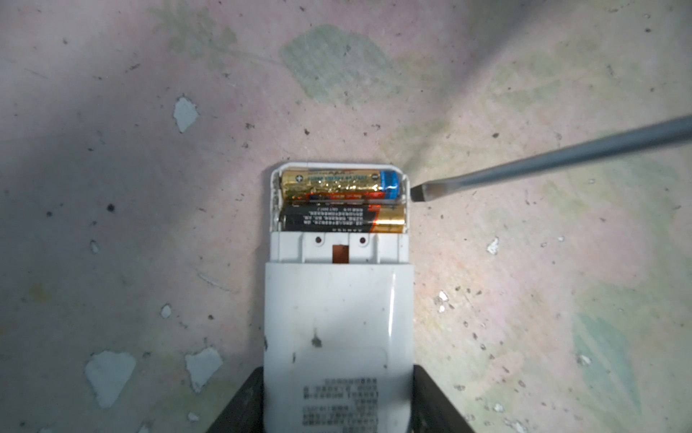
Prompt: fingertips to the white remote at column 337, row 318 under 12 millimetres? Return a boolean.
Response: false

